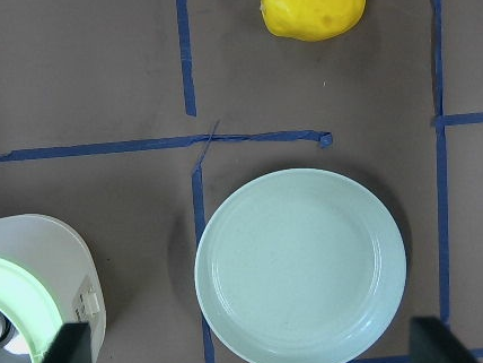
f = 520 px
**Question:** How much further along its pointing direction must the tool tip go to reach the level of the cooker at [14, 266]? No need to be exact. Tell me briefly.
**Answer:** About 0.19m.

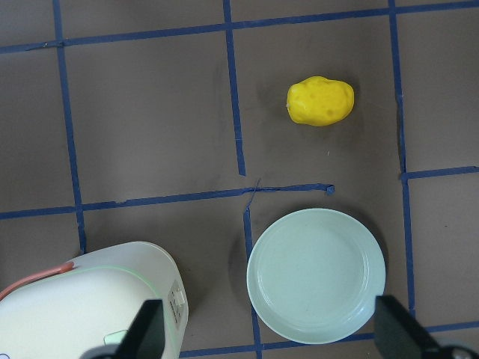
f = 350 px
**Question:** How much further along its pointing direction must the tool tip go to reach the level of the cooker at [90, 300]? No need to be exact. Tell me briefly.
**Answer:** About 0.17m.

